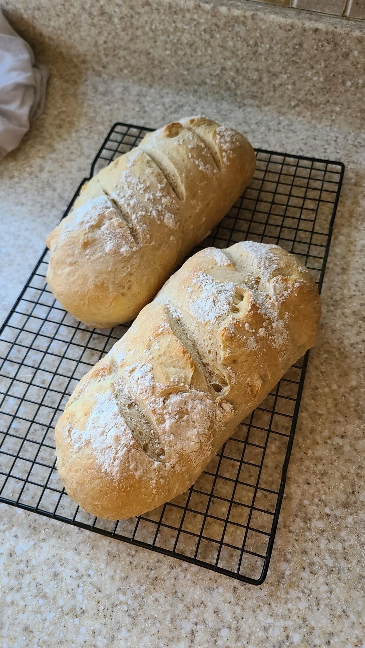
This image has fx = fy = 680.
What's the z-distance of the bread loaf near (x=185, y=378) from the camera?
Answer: Maybe 57.0 centimeters.
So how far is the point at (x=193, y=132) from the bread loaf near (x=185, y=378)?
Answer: Estimated: 29.7 centimeters.
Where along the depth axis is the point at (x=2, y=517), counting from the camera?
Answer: Close to 62.9 centimeters.
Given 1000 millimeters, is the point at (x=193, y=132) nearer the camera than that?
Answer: Yes.
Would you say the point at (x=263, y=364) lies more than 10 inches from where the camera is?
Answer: Yes.
